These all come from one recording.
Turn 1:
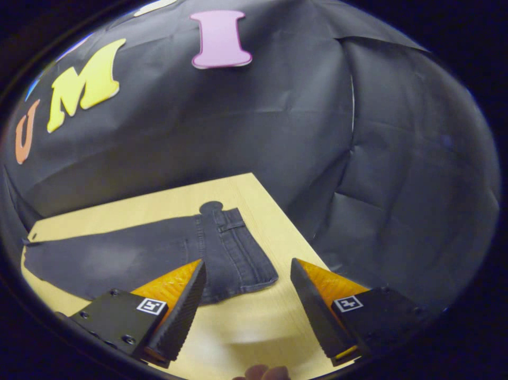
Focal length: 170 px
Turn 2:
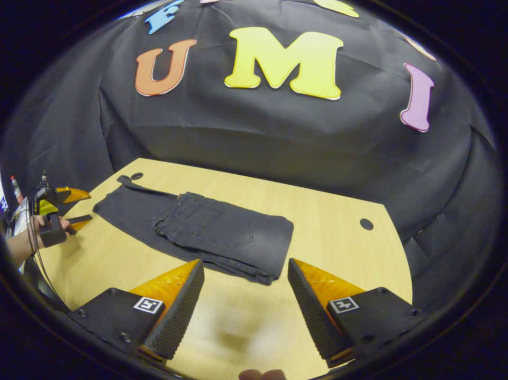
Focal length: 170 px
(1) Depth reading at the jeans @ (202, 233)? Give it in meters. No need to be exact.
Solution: approximately 0.34m
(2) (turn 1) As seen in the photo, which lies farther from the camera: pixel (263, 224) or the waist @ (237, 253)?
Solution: pixel (263, 224)
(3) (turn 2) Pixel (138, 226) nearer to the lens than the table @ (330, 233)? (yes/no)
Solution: yes
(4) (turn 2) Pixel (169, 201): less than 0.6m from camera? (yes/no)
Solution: yes
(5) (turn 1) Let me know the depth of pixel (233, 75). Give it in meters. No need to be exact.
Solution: approximately 0.36m
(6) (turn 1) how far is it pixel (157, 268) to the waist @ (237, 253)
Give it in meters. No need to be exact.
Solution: approximately 0.13m
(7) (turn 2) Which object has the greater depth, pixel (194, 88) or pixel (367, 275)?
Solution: pixel (194, 88)
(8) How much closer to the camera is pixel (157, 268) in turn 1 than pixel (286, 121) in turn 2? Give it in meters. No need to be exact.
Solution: 0.27m
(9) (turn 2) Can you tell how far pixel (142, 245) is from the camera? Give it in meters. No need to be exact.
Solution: approximately 0.32m
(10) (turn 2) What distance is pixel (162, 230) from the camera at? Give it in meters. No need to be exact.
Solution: approximately 0.34m
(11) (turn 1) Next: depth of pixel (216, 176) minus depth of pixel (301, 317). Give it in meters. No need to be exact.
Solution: approximately 0.38m
